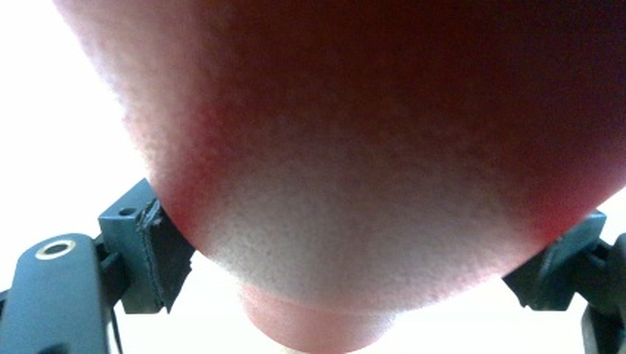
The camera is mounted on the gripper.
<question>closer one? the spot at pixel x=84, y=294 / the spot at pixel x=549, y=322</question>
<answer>the spot at pixel x=84, y=294</answer>
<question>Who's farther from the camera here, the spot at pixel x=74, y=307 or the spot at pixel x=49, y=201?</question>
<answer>the spot at pixel x=49, y=201</answer>
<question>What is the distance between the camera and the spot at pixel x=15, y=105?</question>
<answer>0.235 m</answer>
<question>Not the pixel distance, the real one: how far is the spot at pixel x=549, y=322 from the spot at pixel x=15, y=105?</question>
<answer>0.374 m</answer>
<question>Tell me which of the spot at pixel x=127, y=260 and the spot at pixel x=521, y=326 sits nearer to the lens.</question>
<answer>the spot at pixel x=127, y=260</answer>
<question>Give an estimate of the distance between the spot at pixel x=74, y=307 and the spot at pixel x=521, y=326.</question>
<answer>0.192 m</answer>
